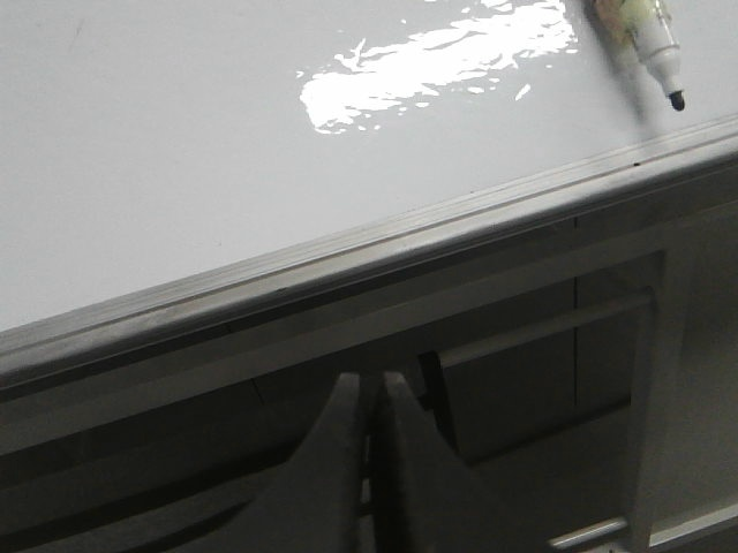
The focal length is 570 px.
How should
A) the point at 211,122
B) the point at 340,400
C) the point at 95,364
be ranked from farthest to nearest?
the point at 211,122
the point at 95,364
the point at 340,400

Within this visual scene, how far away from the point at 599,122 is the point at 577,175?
0.091 feet

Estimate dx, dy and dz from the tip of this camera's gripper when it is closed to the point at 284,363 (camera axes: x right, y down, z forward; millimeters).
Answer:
(-38, 17, 142)

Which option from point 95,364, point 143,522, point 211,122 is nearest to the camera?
point 95,364

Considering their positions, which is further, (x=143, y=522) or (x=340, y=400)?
(x=143, y=522)

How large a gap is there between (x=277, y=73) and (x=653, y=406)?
1.173 ft

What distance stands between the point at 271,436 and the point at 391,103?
8.20 inches

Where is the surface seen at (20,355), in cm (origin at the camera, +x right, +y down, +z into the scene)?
(-14.1, 4.1, 23.3)

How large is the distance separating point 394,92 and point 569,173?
8.6cm

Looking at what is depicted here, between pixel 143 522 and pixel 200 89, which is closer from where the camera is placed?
pixel 200 89

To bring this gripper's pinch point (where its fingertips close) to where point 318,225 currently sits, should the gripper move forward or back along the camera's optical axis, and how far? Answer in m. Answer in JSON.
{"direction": "forward", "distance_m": 0.133}

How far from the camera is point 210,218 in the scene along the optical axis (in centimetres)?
24.9

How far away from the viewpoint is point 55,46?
0.867 feet

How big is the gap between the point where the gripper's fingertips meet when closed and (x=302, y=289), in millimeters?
127

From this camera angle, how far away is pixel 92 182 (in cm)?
25.2

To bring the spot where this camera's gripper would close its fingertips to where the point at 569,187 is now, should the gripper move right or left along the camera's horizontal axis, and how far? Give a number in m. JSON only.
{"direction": "right", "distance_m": 0.088}

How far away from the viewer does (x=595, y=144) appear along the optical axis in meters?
0.26

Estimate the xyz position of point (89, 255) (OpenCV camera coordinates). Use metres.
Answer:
(-0.120, 0.001, 0.246)

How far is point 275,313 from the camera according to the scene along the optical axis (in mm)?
239

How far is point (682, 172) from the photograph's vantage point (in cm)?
25.0

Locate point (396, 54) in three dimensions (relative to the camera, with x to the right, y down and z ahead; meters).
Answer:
(0.012, -0.092, 0.264)

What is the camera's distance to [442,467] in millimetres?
79

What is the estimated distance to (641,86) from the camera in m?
0.26

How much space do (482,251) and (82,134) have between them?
18.5 cm

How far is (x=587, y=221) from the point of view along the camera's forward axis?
250 millimetres

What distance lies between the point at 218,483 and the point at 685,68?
1.122 ft

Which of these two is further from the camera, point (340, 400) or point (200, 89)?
point (200, 89)
